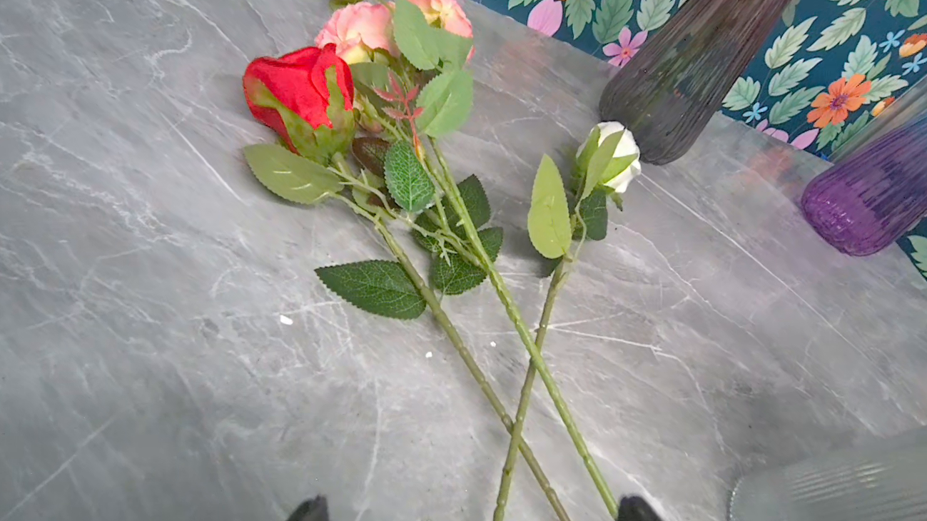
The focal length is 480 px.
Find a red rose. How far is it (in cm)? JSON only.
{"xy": [287, 91], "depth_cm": 25.3}
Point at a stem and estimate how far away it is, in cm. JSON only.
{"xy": [564, 270], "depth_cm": 29.2}
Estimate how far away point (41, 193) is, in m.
0.204
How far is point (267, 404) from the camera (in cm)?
19.6
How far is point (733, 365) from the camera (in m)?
0.350
